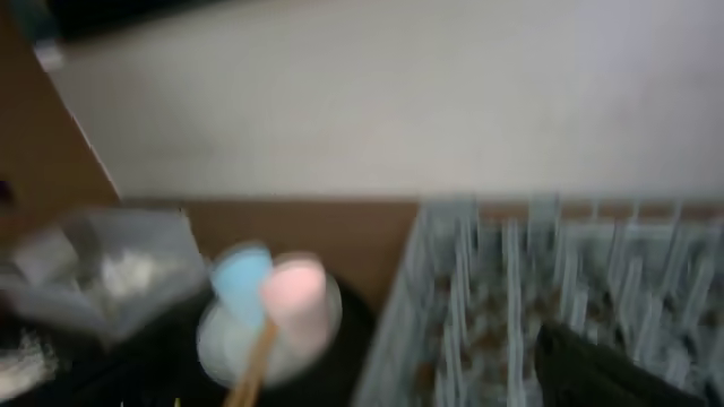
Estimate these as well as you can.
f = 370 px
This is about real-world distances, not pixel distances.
the spot at 644,374–the spot at 235,233 distance: 74.3 centimetres.
range the cups at pixel 277,296 to the spot at 112,140: 76.2 centimetres.
closer to viewer the spot at 637,273 vs the spot at 535,113: The spot at 637,273.
the cups at pixel 277,296 depth from viewpoint: 43.3 centimetres.
distance camera to the spot at 235,233: 74.4 centimetres.
distance camera to the spot at 87,180: 96.0 centimetres.
foreground pick, the spot at 644,374 vs the spot at 620,141: The spot at 644,374.
estimated 3D distance, the spot at 535,113 to the spot at 87,180: 106.7 centimetres.
